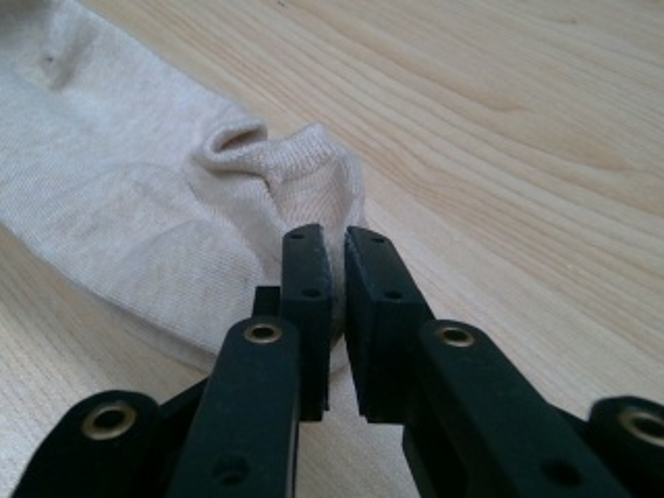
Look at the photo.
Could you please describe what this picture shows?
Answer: A black robotic gripper has its two fingers at the edge of a pale, crumpled sock lying on a light wood-grain surface.
Tell me the distance between the camera and the point at <640, 289>. [cm] Round it. Reply in plain English.
Answer: That's 16 cm.
Guess how far the point at <432, 196> is from the lens. [cm] Round it. Reply in plain English.
Answer: Close to 18 cm.
The point at <509, 111> closer than the sock at <94, 175>? (yes/no)
Answer: No.
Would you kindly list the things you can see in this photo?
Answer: I can see a black two-fingered gripper, a cream-coloured sock and a light wood-grain surface.
Distance of the point at <424, 34> from the lens, in cm? Round it. Reply in plain English.
Answer: 24 cm.
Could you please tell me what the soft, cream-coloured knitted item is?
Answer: It looks like a sock.
